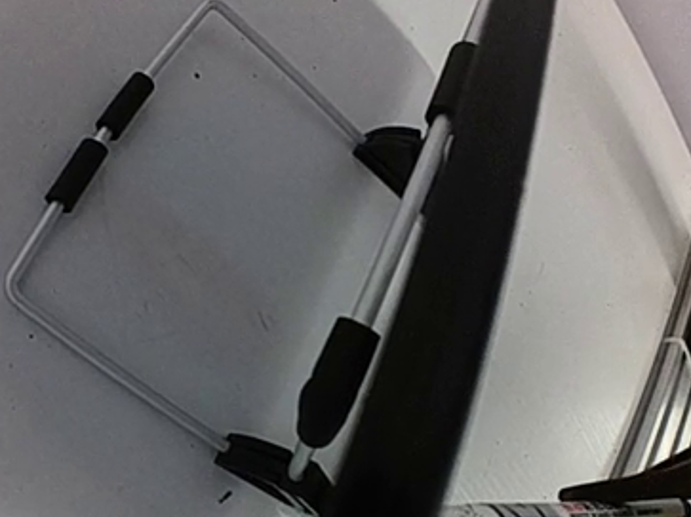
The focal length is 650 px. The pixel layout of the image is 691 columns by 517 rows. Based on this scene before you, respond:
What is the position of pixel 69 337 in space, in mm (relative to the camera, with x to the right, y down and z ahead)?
(-90, 25, 197)

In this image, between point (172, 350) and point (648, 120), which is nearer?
point (172, 350)

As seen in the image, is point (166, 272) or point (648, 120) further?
point (648, 120)

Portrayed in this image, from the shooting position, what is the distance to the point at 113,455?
7.83 inches

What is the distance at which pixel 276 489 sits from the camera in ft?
0.733

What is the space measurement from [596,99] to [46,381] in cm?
46.5

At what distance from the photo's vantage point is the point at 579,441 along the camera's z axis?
0.381 meters

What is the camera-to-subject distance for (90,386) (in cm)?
19.9

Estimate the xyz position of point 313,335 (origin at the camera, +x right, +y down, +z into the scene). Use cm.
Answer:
(-1.3, 3.1, 26.2)

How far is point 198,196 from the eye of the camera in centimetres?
24.2

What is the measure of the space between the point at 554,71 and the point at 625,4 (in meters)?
0.250

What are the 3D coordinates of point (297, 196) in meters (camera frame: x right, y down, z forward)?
(-0.020, -0.026, 0.273)

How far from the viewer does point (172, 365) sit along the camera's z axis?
8.66 inches

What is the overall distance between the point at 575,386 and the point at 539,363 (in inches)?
1.73

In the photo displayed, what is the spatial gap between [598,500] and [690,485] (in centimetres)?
2.9

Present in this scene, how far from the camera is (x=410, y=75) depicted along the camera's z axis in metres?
0.342

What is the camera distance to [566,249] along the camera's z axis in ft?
1.344

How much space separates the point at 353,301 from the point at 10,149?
153 mm

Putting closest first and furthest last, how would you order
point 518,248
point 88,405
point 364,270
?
1. point 88,405
2. point 364,270
3. point 518,248

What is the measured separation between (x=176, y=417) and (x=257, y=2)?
189 millimetres

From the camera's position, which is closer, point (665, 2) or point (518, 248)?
point (518, 248)

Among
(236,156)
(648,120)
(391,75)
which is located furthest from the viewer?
(648,120)

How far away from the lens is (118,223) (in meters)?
0.219
